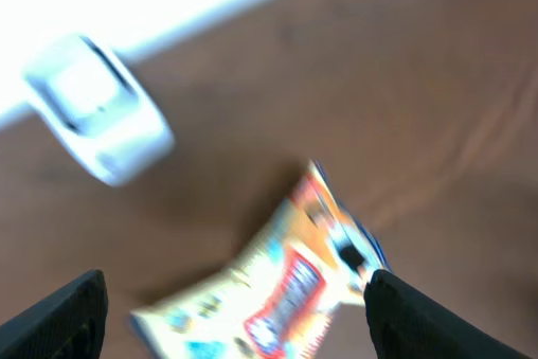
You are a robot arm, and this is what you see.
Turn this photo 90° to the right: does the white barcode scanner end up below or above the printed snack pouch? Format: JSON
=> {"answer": "above"}
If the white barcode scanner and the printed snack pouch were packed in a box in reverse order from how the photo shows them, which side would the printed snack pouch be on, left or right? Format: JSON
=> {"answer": "left"}
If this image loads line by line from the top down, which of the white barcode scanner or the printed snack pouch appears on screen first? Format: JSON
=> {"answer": "the white barcode scanner"}
